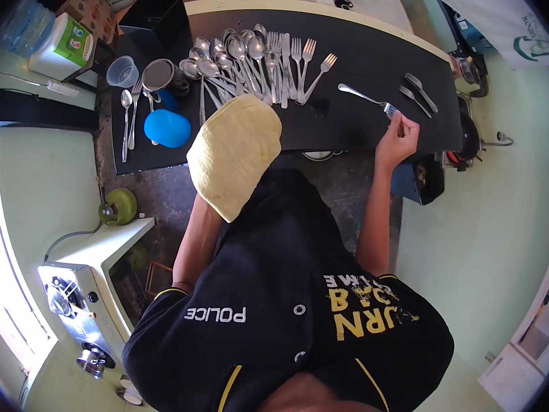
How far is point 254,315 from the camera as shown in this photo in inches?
8.08

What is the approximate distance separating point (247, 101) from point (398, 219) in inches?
78.31

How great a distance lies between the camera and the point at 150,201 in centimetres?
139.0

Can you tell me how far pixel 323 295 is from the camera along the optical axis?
213mm

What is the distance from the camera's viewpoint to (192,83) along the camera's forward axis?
37.3 cm

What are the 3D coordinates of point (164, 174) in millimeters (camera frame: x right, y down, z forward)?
(-809, -230, 1397)

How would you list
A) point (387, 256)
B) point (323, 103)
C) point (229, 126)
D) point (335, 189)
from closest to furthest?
point (229, 126), point (387, 256), point (323, 103), point (335, 189)

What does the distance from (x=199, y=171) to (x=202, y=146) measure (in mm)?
41

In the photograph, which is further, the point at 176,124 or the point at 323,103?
the point at 323,103

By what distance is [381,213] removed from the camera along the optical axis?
1.372 ft

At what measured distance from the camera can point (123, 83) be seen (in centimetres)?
32.6

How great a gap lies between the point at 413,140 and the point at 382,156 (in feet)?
0.266

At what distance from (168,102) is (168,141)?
81 mm

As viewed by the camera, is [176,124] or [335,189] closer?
[176,124]

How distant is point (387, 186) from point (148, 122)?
0.495 meters

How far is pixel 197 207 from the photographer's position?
36.7cm

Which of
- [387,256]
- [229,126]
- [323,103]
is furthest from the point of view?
[323,103]

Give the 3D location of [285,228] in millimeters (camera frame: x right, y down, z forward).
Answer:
(18, 38, 361)

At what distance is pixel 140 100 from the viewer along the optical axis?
36.0 centimetres

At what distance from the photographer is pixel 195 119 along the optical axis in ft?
1.334

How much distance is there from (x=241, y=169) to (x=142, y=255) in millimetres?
1490

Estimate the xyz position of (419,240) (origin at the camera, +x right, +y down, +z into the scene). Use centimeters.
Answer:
(131.5, 31.1, 156.8)
